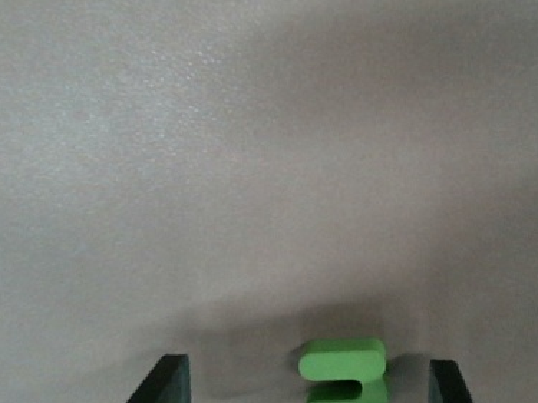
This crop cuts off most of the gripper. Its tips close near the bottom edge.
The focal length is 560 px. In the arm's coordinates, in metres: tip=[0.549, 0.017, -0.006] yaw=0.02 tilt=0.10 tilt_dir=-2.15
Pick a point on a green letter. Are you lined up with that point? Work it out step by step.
Green letter: pixel (345, 382)
Spot straight below the gripper: (308, 396)
Offset right in the image ≈ 0.011 m
Offset up in the image ≈ 0.005 m
Image right, in the arm's axes = (cos(yaw), sin(yaw)) = (cos(0.02), sin(0.02)) = (1.000, 0.020)
Image up, in the arm's axes = (-sin(yaw), cos(yaw)) = (-0.020, 1.000)
Move = offset right · image right + offset up · image up = 0.011 · (1.000, 0.020) + 0.005 · (-0.020, 1.000) = (0.011, 0.005) m
Target = tip + move = (0.549, 0.017) + (0.011, 0.005) = (0.560, 0.022) m
Length of the move = √(0.011² + 0.005²) = 0.012 m
Lined up (within 0.02 m)? 0.012 < 0.02, so yes
